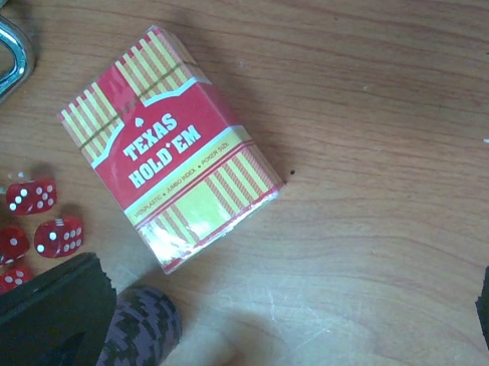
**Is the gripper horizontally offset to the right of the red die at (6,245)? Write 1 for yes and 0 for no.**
1

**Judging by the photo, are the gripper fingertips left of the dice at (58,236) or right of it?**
right

